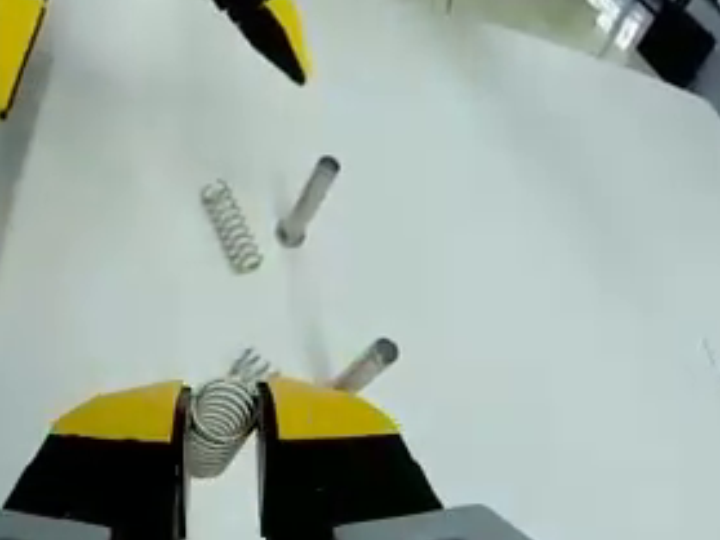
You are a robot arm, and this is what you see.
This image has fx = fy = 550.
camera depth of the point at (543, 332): 349 mm
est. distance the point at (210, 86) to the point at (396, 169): 142 mm
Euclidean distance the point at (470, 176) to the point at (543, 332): 134 mm
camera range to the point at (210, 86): 349 mm
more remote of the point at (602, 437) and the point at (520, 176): The point at (520, 176)
